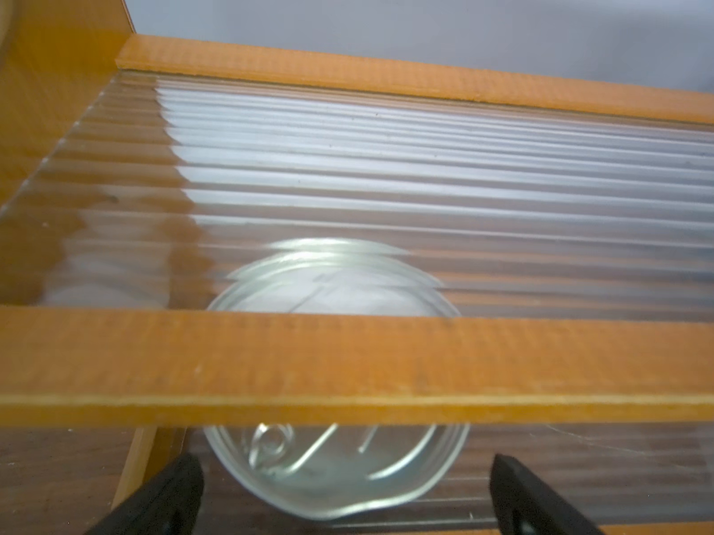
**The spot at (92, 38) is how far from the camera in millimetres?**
Around 102 millimetres.

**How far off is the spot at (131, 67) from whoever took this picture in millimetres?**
Around 115 millimetres.

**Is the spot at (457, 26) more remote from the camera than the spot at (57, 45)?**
Yes.

